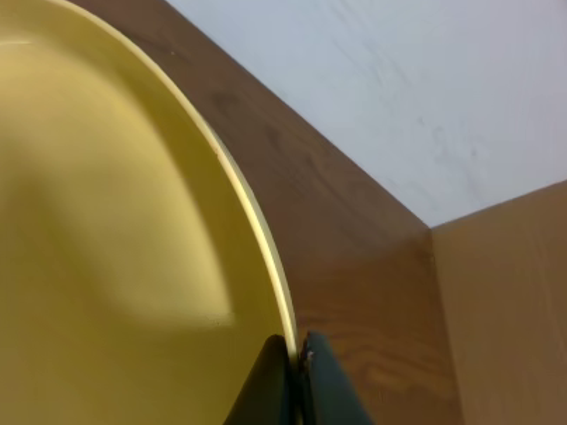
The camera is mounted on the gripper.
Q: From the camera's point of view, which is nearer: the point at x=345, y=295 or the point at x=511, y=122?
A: the point at x=345, y=295
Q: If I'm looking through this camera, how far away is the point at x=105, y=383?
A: 4.6 inches
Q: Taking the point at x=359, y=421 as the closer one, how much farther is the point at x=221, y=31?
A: 20.2 inches
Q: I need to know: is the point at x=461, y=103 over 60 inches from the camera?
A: no
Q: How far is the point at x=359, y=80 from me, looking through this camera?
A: 25.1 inches
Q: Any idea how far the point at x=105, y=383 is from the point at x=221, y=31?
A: 21.0 inches
